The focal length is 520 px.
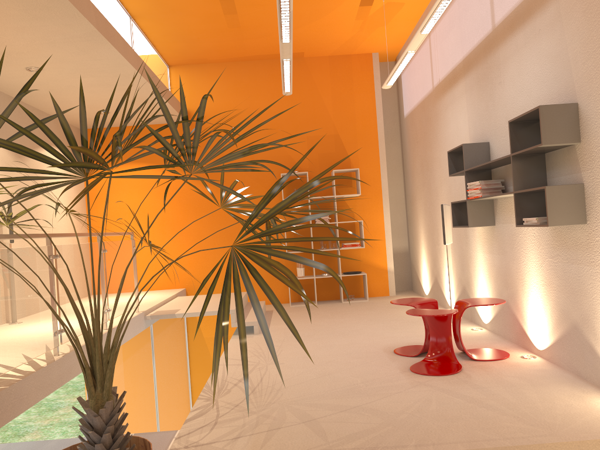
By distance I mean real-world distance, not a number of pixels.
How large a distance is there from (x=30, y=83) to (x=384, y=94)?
704cm

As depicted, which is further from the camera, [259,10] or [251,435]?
[259,10]

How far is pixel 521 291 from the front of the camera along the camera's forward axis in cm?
442

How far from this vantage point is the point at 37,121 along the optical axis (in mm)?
1806

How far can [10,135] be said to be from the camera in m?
6.03

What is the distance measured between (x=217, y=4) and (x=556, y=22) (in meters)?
3.92

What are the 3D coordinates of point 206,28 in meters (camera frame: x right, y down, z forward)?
(-1.22, -2.57, 6.78)

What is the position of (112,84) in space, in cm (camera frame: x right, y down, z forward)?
(-215, -161, 594)

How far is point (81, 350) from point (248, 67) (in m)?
6.27

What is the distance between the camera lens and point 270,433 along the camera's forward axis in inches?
117

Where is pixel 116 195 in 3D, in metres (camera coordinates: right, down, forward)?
(-2.88, -0.45, 8.14)

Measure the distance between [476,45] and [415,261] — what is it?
3933mm

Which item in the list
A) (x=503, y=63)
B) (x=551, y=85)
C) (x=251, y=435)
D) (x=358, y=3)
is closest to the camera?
(x=251, y=435)

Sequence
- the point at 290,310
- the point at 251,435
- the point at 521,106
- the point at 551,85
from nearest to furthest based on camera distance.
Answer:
the point at 251,435 → the point at 551,85 → the point at 521,106 → the point at 290,310

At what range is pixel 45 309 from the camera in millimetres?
3627

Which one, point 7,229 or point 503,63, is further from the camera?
point 7,229

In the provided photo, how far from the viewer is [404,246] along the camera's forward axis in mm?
8701

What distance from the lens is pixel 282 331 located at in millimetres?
5936

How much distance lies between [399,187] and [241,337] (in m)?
7.26

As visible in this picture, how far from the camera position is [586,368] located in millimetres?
3495

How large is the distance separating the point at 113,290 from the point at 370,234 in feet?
14.3

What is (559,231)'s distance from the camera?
372 cm
